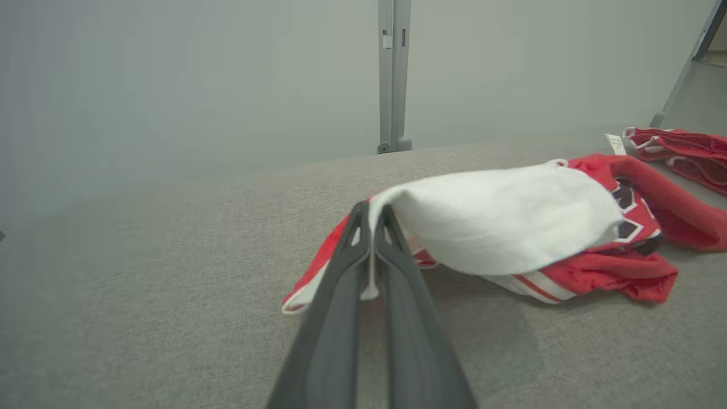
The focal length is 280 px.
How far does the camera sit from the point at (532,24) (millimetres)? Its depth is about 675 mm.
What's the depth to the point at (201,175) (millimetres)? I'd estimate 678 mm.
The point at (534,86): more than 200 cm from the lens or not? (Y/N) N
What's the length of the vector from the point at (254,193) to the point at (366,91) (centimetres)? approx 44.2 cm
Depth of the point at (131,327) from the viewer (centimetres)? Roughly 19.0 cm from the viewpoint.
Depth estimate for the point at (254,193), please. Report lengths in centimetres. 32.5 cm or so.
